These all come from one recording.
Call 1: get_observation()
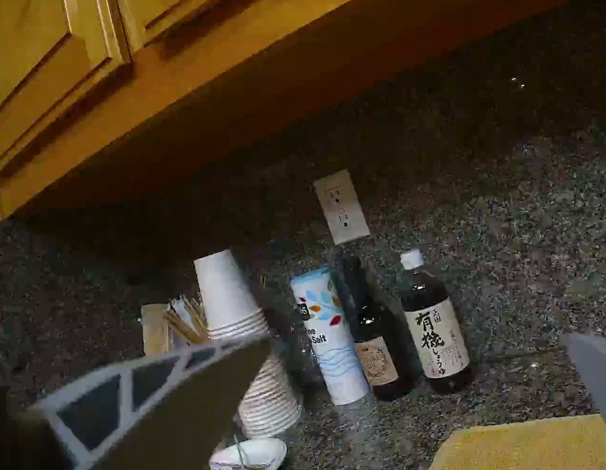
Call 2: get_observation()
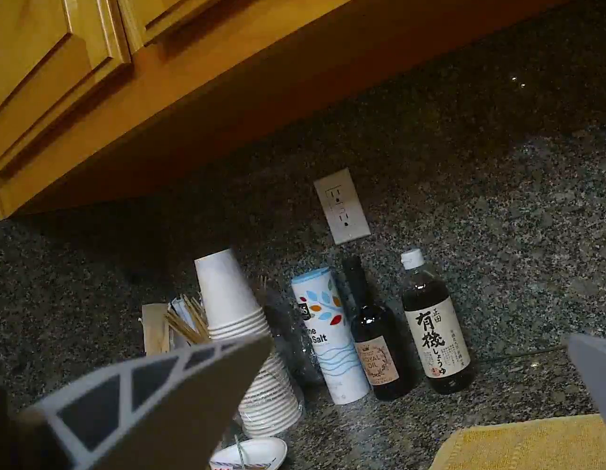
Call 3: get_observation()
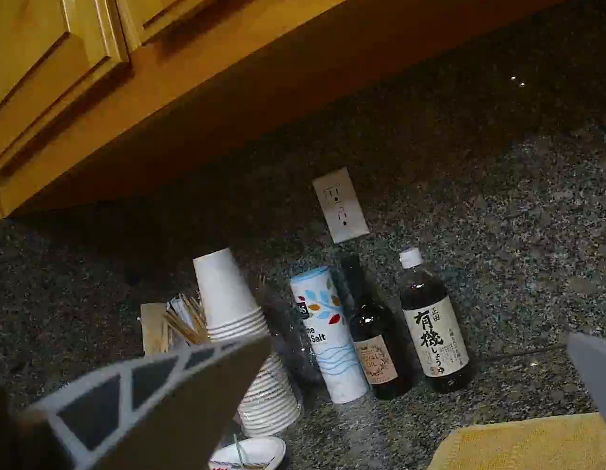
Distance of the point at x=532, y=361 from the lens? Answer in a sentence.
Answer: The estimated depth of the point at x=532, y=361 from the camera is 58.8 centimetres.
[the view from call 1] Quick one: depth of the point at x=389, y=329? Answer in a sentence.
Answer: Along the camera's viewing axis, the point at x=389, y=329 is 66.4 centimetres out.
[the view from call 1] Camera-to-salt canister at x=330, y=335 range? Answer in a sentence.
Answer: The salt canister at x=330, y=335 appears at a camera distance of 71.6 centimetres.
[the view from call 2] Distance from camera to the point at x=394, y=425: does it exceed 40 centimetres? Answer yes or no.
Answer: Yes
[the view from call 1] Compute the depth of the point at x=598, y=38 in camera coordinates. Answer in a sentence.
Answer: The depth of the point at x=598, y=38 is 48.6 centimetres.
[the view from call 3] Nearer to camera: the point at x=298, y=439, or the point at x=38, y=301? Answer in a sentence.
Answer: The nearer to the camera, of the point at x=298, y=439 and the point at x=38, y=301, is the point at x=298, y=439.
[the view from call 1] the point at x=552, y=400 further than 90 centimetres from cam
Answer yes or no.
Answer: No
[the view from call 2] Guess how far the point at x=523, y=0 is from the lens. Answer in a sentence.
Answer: Seen from the camera, the point at x=523, y=0 lies at a depth of 46.6 centimetres.
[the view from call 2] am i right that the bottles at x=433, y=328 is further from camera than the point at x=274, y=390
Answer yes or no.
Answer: No
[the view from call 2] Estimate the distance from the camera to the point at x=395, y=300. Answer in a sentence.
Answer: The point at x=395, y=300 lies at roughly 72.3 centimetres from the camera.
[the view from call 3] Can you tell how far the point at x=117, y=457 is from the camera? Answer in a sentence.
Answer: The point at x=117, y=457 appears at a camera distance of 7.4 centimetres.
